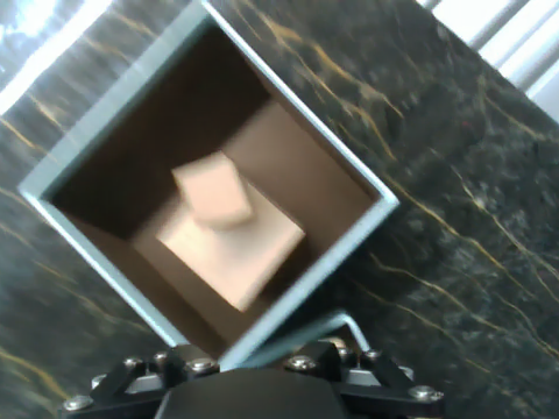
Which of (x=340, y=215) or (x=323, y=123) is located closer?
(x=323, y=123)

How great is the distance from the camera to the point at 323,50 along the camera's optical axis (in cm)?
36.3

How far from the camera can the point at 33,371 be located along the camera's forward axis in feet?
1.224

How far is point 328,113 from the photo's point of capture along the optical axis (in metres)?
0.363

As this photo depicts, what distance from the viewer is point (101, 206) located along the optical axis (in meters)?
0.368

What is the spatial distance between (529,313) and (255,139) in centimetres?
21.8

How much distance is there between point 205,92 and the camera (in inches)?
14.37

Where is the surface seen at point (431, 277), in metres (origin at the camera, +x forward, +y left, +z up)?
(0.362, -0.103, -0.046)

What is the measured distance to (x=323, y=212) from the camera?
364mm

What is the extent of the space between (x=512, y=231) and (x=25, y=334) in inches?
13.66

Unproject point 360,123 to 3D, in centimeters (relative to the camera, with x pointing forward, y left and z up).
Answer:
(36.3, -5.5, 5.9)

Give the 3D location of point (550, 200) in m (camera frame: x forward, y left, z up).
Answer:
(0.360, -0.180, 0.006)

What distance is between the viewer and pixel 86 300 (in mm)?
371

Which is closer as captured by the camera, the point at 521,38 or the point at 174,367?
the point at 174,367

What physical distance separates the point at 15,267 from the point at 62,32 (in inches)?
6.72

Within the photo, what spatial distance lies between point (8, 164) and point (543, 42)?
37.9 cm

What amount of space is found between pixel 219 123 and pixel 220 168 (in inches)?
3.35

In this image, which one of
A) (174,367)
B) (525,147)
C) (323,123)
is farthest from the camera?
(525,147)

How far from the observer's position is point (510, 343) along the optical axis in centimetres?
36.1

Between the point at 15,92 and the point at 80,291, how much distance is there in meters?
0.149

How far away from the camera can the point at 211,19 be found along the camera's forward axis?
0.361 metres

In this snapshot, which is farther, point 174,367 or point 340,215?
point 340,215

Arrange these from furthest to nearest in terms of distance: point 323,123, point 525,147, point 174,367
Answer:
1. point 525,147
2. point 323,123
3. point 174,367
